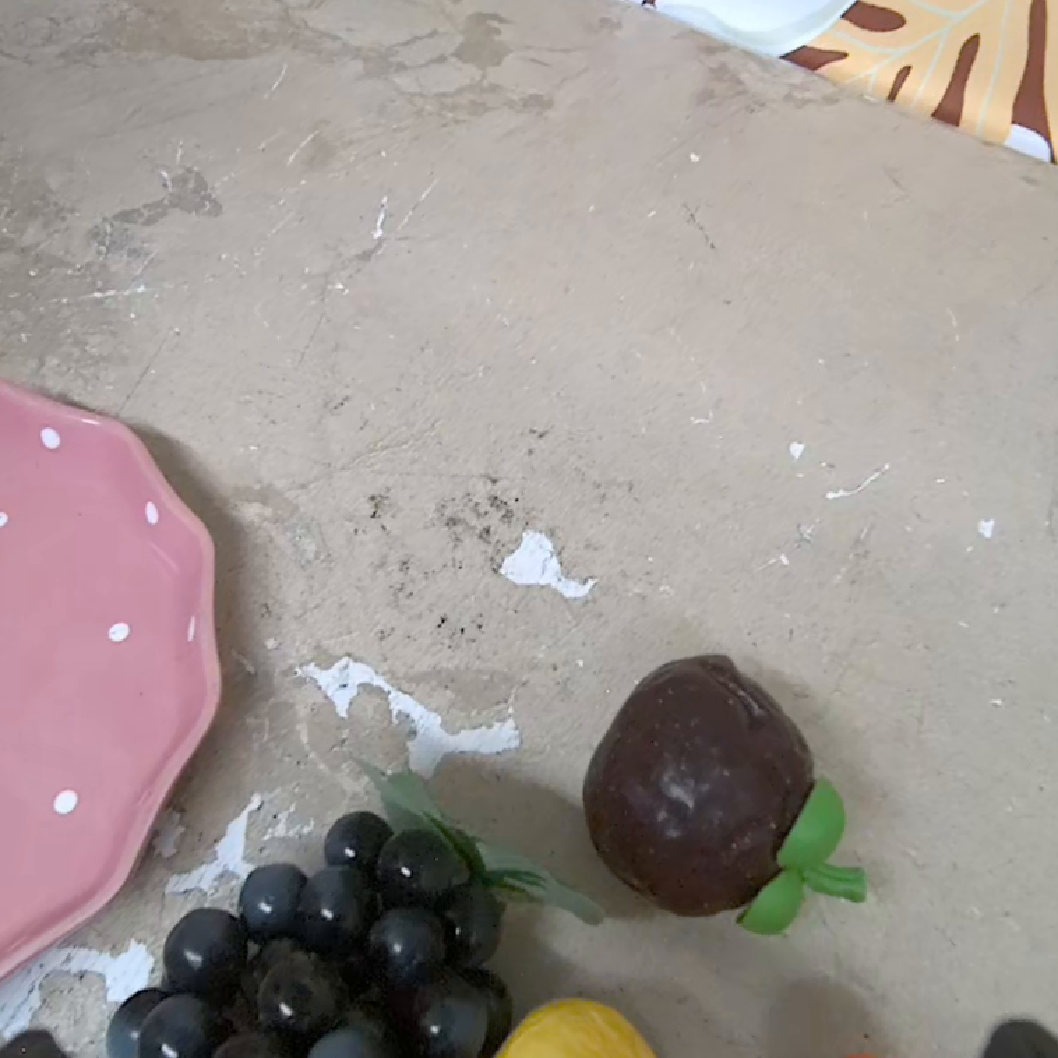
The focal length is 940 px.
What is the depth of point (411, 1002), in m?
0.203
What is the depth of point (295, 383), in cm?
34.9
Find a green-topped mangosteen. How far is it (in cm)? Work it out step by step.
Location: (711, 806)
Endpoints: (594, 847), (812, 764)
Size in the image = √((812 − 594)² + (847 − 764)²) = 233 px
True size ≈ 5.7 cm
Distance = focal length × true size / size in the image = 940 × 5.7 / 233 = 23.0 cm
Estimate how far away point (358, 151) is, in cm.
42.3
